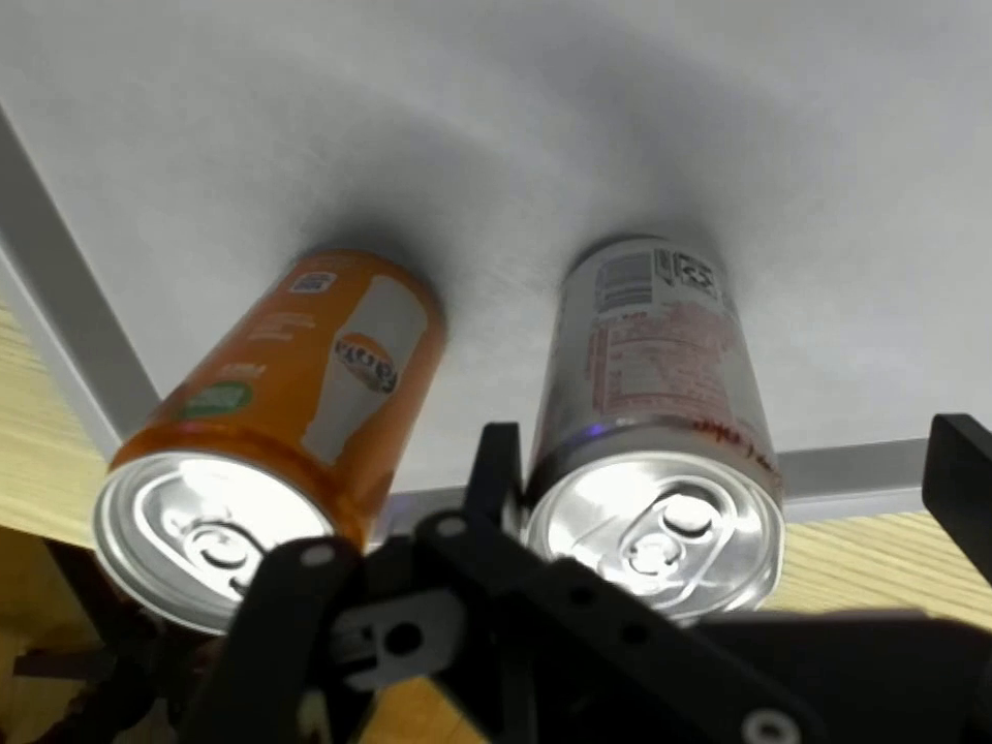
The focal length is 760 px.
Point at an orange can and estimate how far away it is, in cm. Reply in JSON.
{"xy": [256, 466], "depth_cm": 15.0}
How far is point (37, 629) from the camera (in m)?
1.43
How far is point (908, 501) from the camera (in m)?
0.25
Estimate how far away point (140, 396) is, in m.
0.27
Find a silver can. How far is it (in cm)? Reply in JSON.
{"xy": [655, 482], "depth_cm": 14.7}
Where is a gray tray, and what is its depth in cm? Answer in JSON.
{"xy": [944, 161], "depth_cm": 21.3}
